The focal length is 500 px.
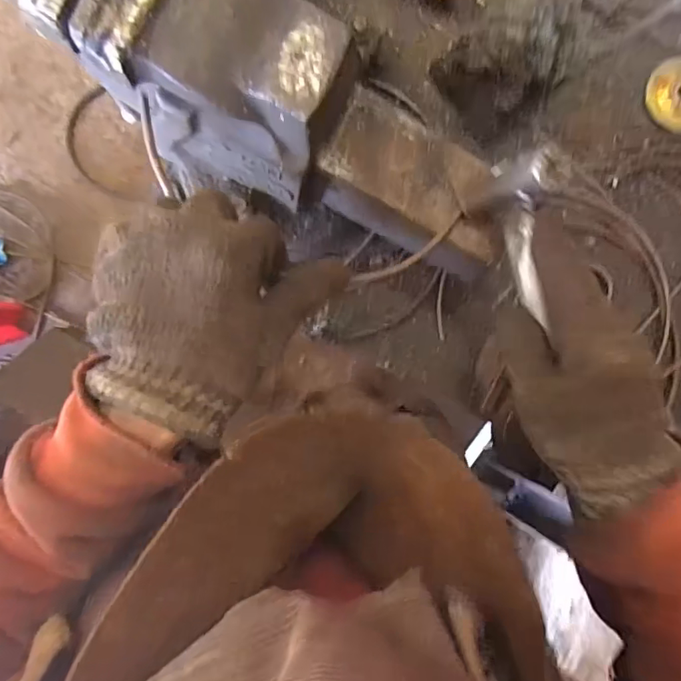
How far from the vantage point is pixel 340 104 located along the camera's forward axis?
336mm

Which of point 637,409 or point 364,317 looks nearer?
point 637,409

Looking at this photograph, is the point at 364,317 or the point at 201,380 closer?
the point at 201,380

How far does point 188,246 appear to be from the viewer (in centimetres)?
26.1

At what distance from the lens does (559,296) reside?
0.942 feet

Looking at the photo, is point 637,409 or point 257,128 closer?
point 637,409

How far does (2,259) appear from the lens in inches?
47.53

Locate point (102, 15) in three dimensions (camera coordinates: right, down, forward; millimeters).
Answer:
(-113, -156, 253)

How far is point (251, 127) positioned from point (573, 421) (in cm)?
25.5

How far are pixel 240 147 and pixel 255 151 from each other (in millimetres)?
16

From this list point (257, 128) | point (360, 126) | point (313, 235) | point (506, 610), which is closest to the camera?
point (506, 610)

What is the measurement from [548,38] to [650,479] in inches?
13.09

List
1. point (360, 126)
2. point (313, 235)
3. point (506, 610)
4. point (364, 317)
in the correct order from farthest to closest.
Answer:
1. point (364, 317)
2. point (313, 235)
3. point (360, 126)
4. point (506, 610)

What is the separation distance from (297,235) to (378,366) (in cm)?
14.3

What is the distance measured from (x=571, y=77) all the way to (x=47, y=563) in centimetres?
57.2

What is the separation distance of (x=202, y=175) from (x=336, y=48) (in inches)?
6.62

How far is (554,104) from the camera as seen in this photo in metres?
0.49

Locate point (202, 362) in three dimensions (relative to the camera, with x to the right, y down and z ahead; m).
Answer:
(-0.069, 0.011, 0.259)

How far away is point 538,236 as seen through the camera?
0.986 feet

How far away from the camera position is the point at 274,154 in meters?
0.32

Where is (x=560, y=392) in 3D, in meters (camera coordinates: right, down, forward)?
(0.128, 0.030, 0.283)

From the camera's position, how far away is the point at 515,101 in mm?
428

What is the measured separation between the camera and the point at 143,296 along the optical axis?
0.862ft
